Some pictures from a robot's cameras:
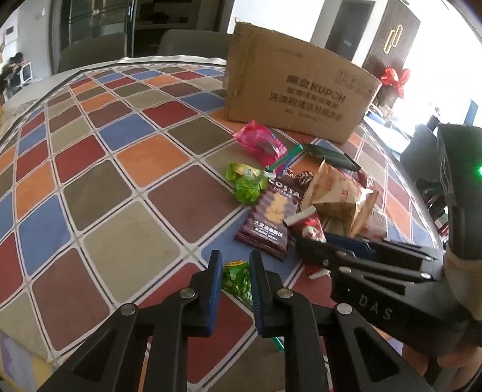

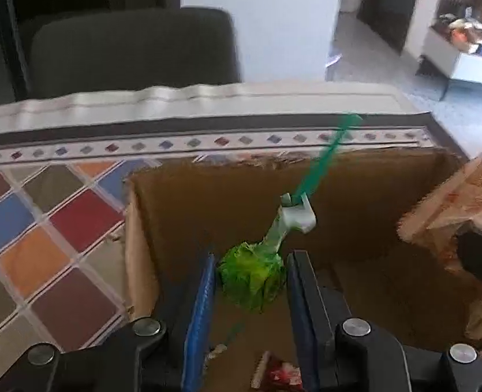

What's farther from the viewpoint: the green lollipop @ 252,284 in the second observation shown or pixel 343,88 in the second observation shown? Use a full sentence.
Comparing the green lollipop @ 252,284 in the second observation shown with pixel 343,88 in the second observation shown, the object at greater depth is pixel 343,88 in the second observation shown.
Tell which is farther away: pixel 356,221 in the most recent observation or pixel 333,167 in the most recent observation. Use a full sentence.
Measured from the camera, the farther of pixel 356,221 in the most recent observation and pixel 333,167 in the most recent observation is pixel 356,221 in the most recent observation.
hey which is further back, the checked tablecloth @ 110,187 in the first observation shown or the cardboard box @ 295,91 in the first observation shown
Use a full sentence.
Of the two, the checked tablecloth @ 110,187 in the first observation shown and the cardboard box @ 295,91 in the first observation shown, the farther is the cardboard box.
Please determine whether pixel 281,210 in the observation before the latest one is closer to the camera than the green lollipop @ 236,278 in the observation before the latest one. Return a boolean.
false
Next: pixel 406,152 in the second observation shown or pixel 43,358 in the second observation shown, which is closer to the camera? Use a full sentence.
Checking pixel 406,152 in the second observation shown against pixel 43,358 in the second observation shown, the one with less depth is pixel 43,358 in the second observation shown.
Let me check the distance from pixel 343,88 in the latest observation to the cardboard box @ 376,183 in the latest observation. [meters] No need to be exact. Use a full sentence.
As the crow flies, pixel 343,88 in the latest observation to the cardboard box @ 376,183 in the latest observation is 0.40 metres.
